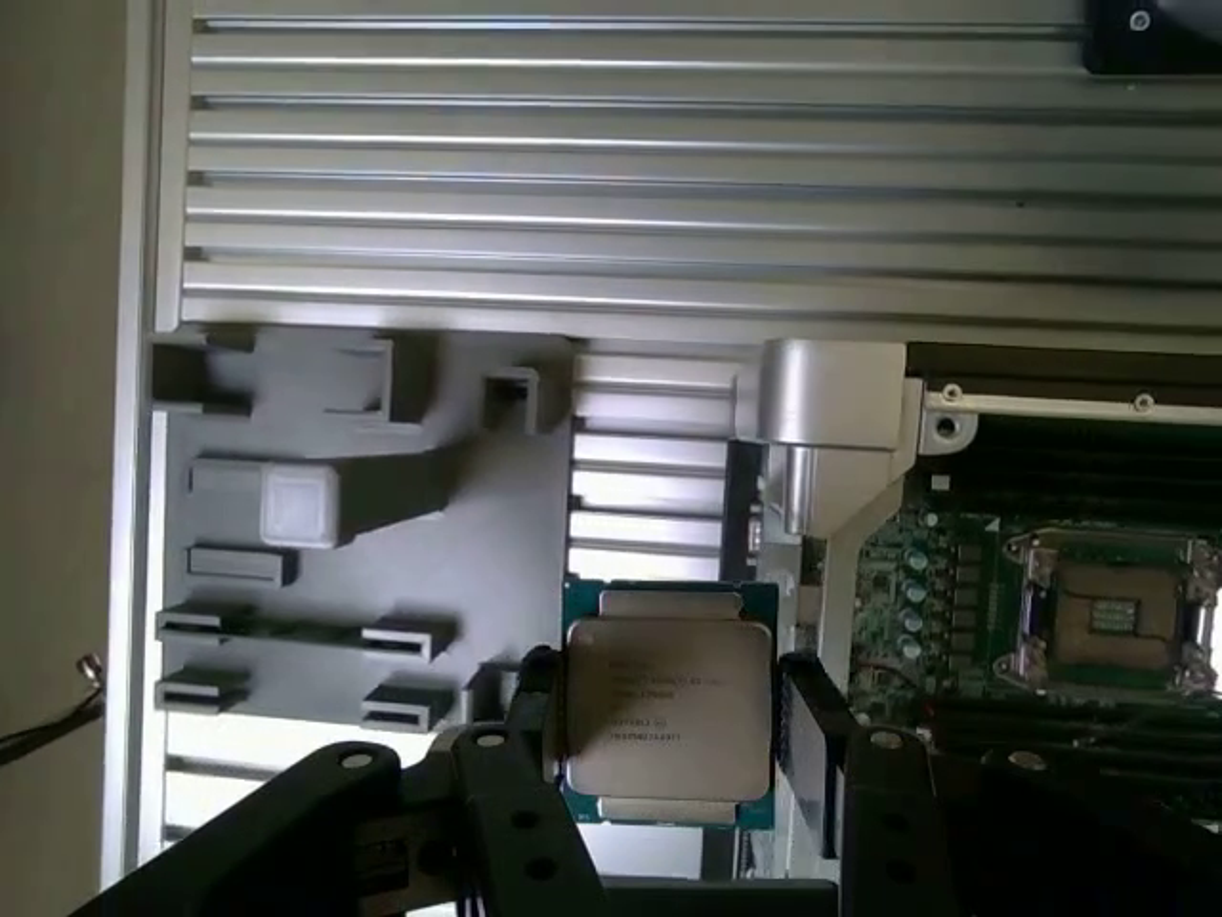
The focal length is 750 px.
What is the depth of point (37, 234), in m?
1.251
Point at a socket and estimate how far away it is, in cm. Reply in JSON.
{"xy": [1114, 616], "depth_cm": 33.8}
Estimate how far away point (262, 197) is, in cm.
38.8
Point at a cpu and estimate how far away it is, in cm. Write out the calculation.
Pixel: (671, 700)
Edge pixels: (666, 824), (670, 584)
Span in pixels = √((670 − 666)² + (824 − 584)²) = 240 px
Physical span ≈ 4.4 cm
Distance = focal length × physical span ÷ span in pixels = 750 × 4.4 ÷ 240 = 13.8 cm
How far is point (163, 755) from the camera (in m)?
0.400
